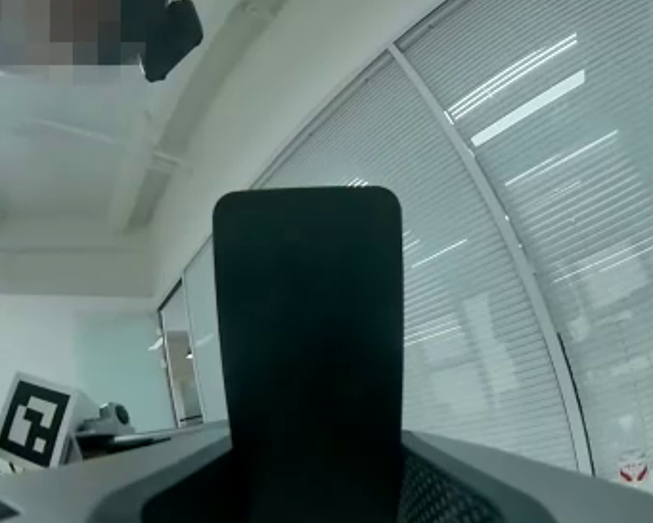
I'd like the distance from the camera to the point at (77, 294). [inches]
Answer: It's about 95.8in away.
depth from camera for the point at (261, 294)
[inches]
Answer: I'd say 3.3in.
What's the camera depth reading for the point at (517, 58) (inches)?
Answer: The camera is 28.4in from the point at (517, 58).
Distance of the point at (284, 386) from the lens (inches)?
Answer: It's about 3.2in away.
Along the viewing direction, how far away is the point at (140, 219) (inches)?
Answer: The point at (140, 219) sits about 123.2in away.
